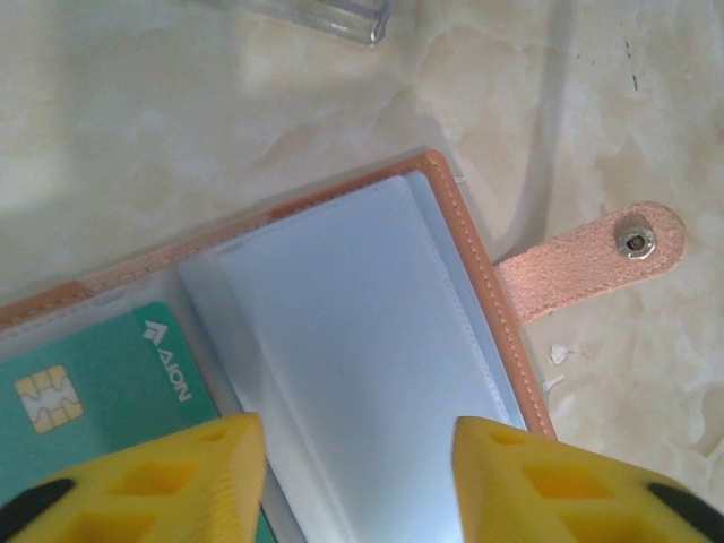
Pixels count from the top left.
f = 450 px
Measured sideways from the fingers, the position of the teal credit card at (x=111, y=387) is 2.0in to the left.
